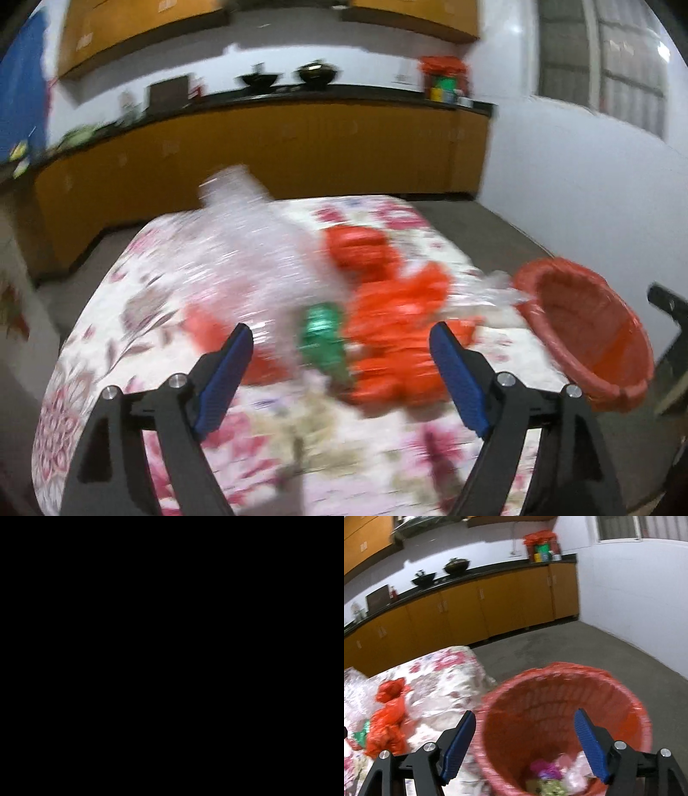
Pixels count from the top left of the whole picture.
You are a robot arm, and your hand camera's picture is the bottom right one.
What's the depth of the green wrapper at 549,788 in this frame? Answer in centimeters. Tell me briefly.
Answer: The distance from the camera to the green wrapper at 549,788 is 29.4 cm.
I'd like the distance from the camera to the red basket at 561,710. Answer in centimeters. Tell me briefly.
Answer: Looking through the camera, the red basket at 561,710 is about 37.2 cm away.
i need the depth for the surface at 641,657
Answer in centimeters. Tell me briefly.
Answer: The depth of the surface at 641,657 is 114.5 cm.
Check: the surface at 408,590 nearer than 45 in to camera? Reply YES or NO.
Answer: NO
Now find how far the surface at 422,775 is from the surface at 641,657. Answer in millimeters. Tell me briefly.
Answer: The real-world distance between the surface at 641,657 and the surface at 422,775 is approximately 1545 mm.
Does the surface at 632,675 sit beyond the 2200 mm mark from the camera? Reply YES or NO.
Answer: NO
